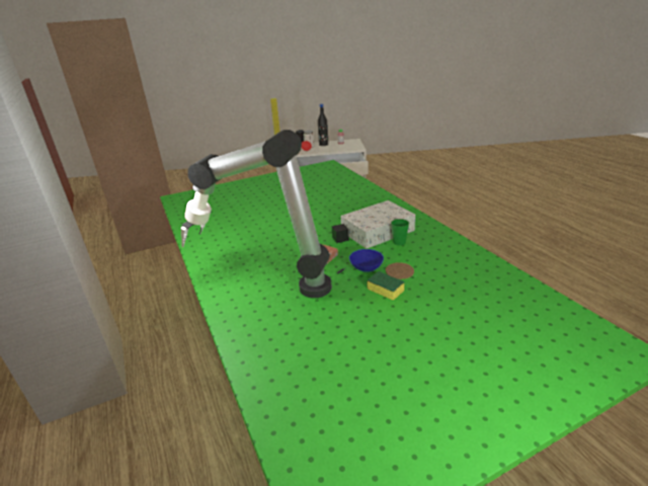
(1) How far off is the block at [340, 233] from whoever took this picture?
(A) 172 cm (B) 82 cm (C) 39 cm (D) 361 cm
Solution: A
(2) How far does the bowl at [367, 259] lie from the point of view of this shot?
(A) 263 cm (B) 160 cm (C) 98 cm (D) 431 cm
Solution: B
(3) Which has the lower depth value, the box at [376, 223] or the spot at pixel [290, 192]?
(A) the spot at pixel [290, 192] (B) the box at [376, 223]
Solution: A
(4) How much distance lies between the spot at pixel [134, 398] and the block at [340, 233], point to point?
(A) 715 cm (B) 394 cm (C) 217 cm (D) 119 cm
Solution: D
(5) What's the distance between the bowl at [367, 259] and the box at [376, 223]?
(A) 11 cm (B) 55 cm (C) 32 cm (D) 19 cm
Solution: D
